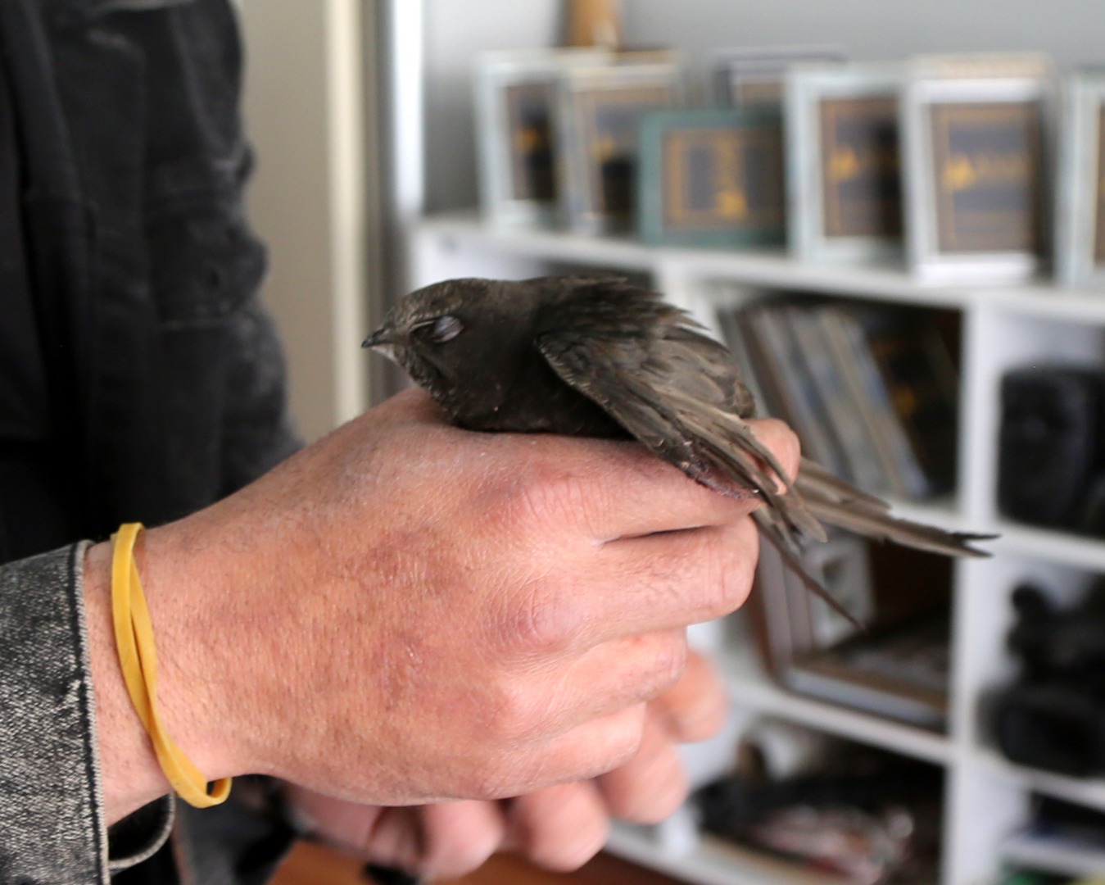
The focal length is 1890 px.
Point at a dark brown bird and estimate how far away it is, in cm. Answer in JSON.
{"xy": [626, 396], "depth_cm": 45.8}
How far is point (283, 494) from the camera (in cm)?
44.6
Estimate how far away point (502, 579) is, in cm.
43.6
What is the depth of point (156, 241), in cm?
62.1
